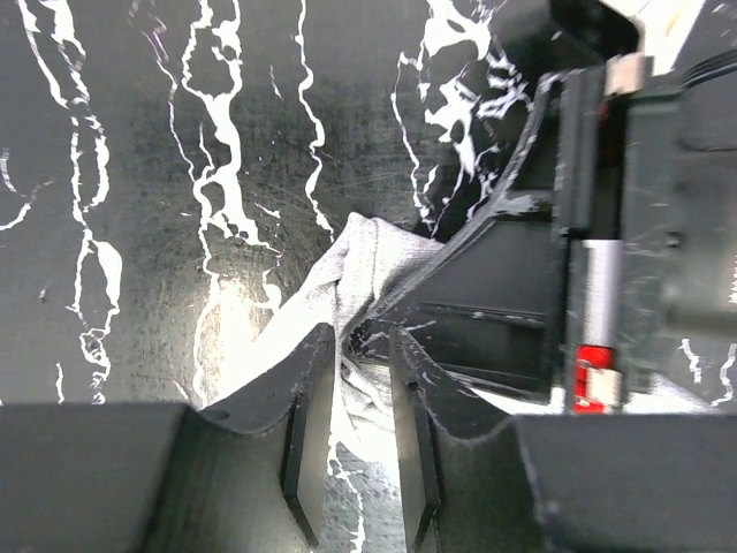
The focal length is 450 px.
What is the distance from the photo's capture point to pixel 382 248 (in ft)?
0.609

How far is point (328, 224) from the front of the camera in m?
0.193

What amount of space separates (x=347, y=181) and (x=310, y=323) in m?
0.062

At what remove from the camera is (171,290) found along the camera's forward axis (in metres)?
0.193

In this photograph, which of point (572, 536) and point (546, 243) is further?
point (546, 243)

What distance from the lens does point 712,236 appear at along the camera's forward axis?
0.374 feet

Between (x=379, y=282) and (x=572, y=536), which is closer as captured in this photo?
(x=572, y=536)

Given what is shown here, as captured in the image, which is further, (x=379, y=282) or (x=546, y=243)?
(x=379, y=282)

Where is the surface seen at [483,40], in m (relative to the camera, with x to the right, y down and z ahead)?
(0.047, -0.101, 0.187)

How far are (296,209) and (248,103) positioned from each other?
0.157 feet

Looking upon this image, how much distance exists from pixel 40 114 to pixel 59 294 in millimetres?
74

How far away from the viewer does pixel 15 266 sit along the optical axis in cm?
18.8

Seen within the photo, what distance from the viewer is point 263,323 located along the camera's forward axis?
19.6 centimetres

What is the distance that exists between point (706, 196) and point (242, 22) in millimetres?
176

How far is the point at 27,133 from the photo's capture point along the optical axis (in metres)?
0.182

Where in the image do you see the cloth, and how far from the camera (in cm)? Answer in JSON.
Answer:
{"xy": [369, 247], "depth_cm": 18.6}

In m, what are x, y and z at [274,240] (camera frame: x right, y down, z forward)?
(-0.041, -0.017, 0.193)

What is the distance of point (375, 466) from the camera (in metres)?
0.207
